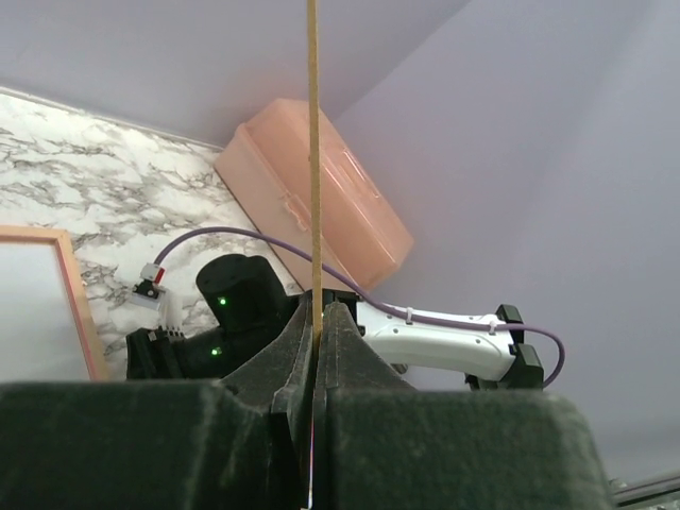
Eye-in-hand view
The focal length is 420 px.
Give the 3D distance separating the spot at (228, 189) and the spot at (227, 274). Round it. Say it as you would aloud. Twenty inches
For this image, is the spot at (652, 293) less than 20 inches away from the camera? No
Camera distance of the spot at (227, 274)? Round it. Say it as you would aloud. Sixteen inches
